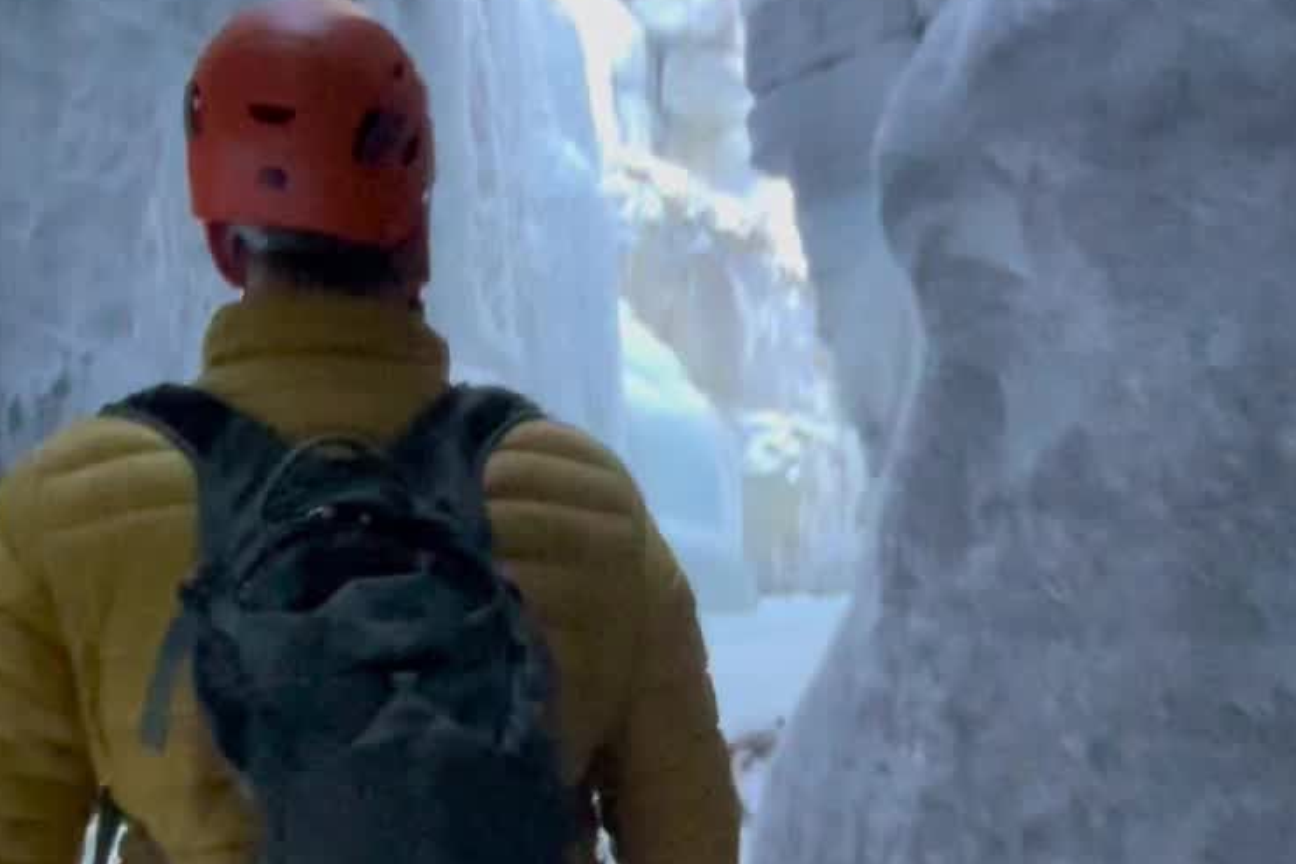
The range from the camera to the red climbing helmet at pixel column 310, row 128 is 1.71 m.
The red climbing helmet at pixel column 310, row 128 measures 0.22 m across.
